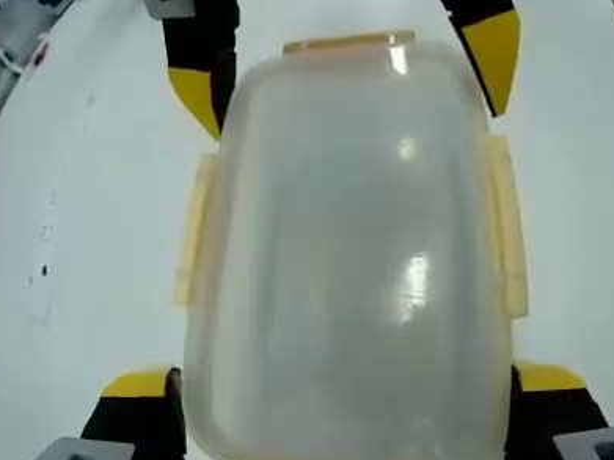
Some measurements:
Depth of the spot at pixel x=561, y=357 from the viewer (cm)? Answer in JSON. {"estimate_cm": 12.4}
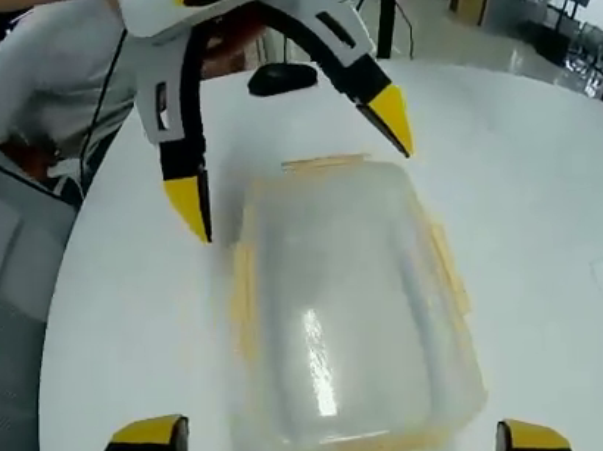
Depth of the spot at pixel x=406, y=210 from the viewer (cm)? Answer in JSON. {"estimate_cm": 27.0}
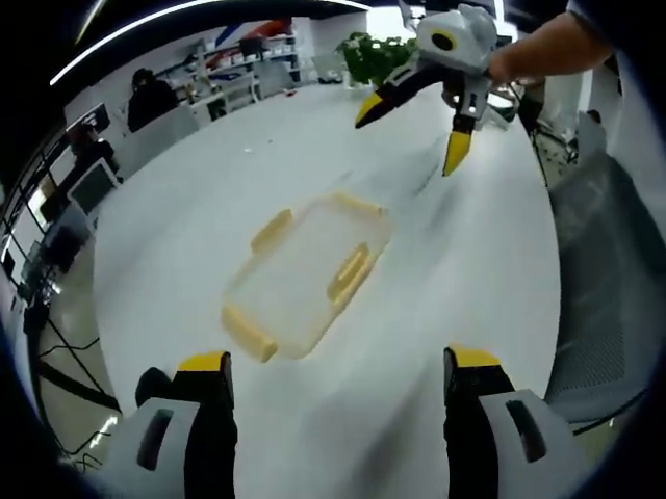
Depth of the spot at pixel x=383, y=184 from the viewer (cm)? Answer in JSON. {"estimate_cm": 29.9}
